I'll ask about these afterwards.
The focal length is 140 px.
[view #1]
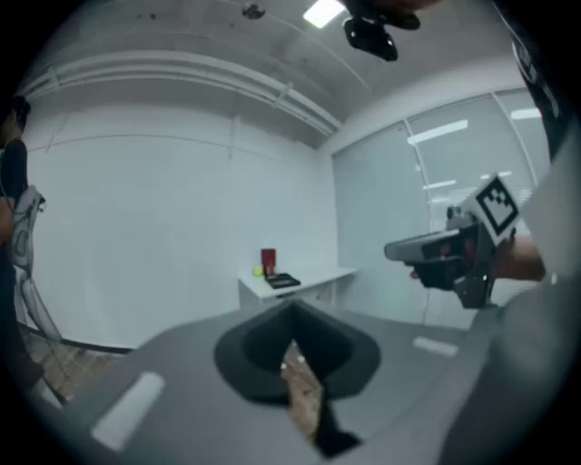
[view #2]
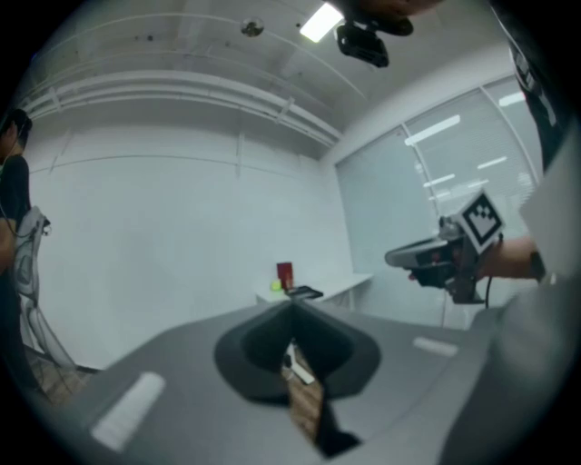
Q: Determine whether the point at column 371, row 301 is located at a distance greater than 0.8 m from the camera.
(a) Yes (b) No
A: (a) Yes
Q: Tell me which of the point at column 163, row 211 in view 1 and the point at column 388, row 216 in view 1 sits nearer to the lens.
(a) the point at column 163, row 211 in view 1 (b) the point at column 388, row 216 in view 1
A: (a) the point at column 163, row 211 in view 1
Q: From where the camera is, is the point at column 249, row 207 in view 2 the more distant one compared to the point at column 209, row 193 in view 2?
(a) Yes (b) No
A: (a) Yes
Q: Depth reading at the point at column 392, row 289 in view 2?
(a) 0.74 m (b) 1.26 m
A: (b) 1.26 m
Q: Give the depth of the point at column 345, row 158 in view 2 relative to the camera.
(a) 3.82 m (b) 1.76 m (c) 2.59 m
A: (b) 1.76 m
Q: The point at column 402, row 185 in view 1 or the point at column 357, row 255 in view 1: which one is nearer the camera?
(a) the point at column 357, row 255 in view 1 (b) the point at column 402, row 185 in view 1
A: (b) the point at column 402, row 185 in view 1
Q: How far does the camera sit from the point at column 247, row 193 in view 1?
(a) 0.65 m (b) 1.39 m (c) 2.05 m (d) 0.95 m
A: (b) 1.39 m
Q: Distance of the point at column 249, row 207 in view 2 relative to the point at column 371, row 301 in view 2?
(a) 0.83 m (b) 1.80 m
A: (b) 1.80 m
